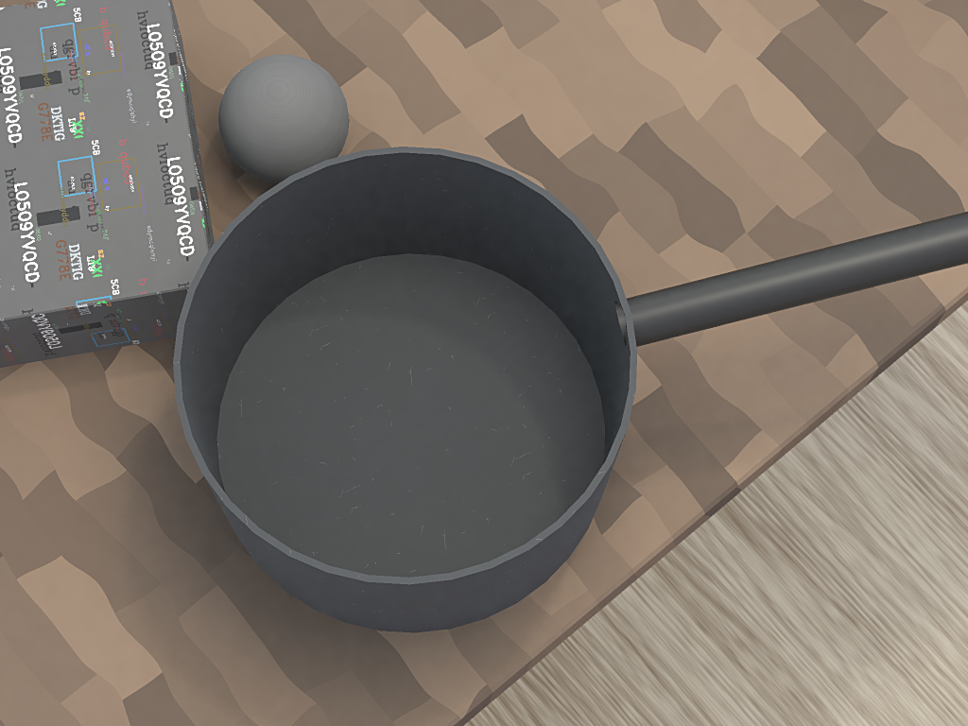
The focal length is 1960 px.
### how far away is the ball at (283, 117) from the camera in this shot
94.0 cm

### Work out how far the pot at (441, 375) is from the camera's viewpoint.
95.8 cm

### How far does the spot at (553, 561) lie from the point of view of this shot?
89.3 cm

### The ball at (283, 117) from the spot at (323, 41), distance?
9.8 cm

### How far into the scene is the spot at (524, 221), counting from the camera?
90.6 cm

### Tell me by how much the spot at (945, 16) is farther from the camera than the spot at (291, 209).
14.0 cm

### Find the distance between the spot at (515, 613) and the camera.
92.4 cm

